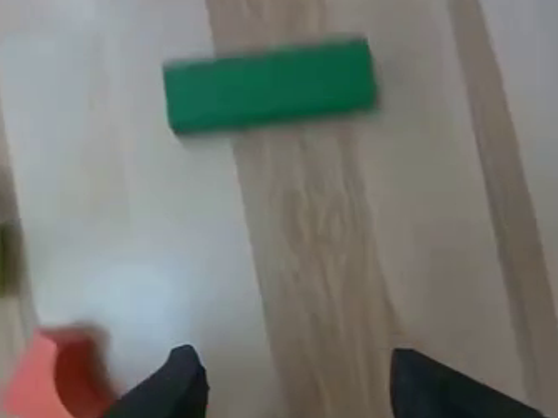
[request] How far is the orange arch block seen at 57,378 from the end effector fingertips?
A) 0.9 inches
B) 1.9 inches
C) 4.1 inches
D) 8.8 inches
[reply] C
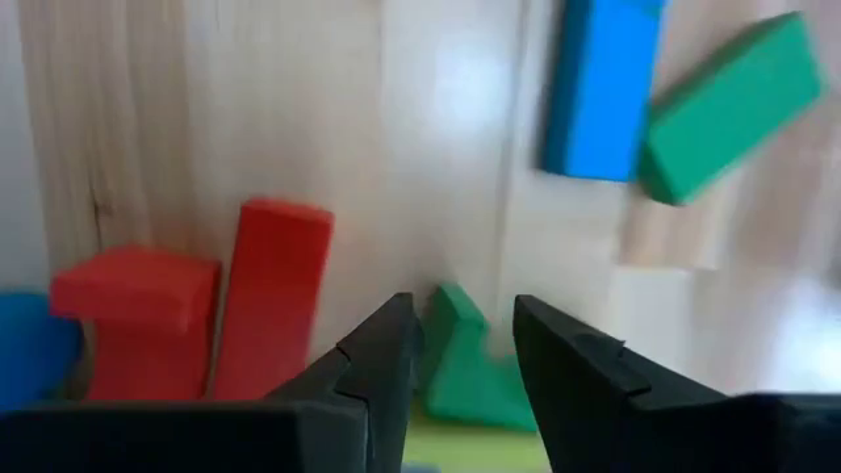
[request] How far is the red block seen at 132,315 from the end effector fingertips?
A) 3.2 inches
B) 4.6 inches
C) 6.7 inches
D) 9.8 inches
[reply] A
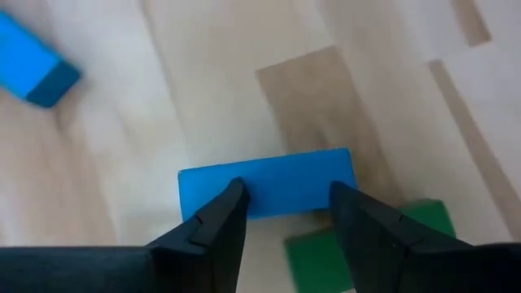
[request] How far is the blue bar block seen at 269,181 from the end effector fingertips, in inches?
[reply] 0.4 inches
